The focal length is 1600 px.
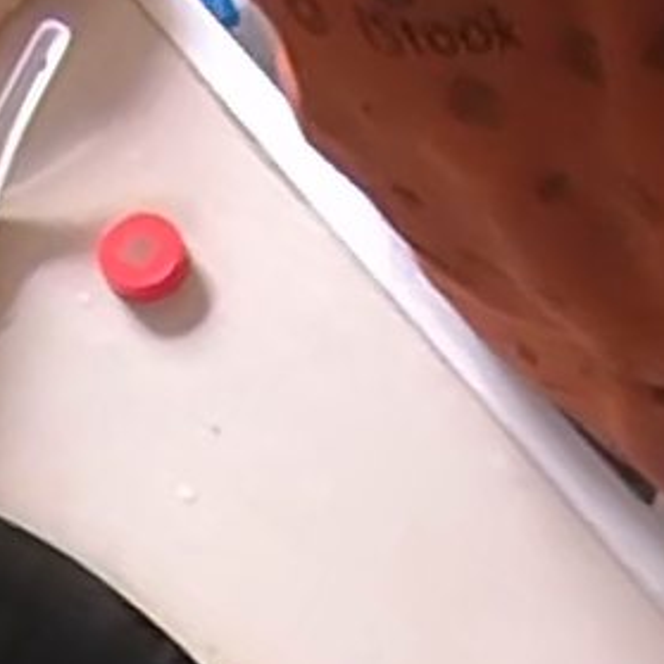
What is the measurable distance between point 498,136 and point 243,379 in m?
0.26

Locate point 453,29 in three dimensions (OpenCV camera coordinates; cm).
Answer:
(2.4, -5.9, 31.6)

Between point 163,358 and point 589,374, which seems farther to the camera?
point 163,358

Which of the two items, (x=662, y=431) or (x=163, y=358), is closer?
(x=662, y=431)

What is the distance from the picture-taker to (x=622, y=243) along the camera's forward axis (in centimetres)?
35.1

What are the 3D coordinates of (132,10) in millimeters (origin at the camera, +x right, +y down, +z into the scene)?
(-79, -127, 654)

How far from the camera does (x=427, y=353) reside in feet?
1.91

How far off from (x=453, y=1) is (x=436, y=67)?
17 mm

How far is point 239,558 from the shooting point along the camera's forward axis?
1.828ft

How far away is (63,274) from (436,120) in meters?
0.29

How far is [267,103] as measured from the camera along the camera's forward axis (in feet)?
2.06

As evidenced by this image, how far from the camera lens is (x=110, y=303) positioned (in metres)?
0.60

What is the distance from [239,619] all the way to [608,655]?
127mm

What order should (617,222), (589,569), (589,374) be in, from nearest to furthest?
(617,222)
(589,374)
(589,569)

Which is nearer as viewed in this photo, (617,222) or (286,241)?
(617,222)

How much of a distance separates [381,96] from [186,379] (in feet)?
0.86

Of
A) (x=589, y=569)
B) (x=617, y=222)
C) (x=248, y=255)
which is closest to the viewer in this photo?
(x=617, y=222)

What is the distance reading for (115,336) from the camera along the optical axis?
59.8 cm

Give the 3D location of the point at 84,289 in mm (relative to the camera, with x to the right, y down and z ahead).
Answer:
(-92, -16, 605)

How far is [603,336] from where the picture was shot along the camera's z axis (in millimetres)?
393

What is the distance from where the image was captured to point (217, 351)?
58.9cm

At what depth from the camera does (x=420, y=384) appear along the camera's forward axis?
57.9cm

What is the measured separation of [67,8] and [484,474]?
25.2cm
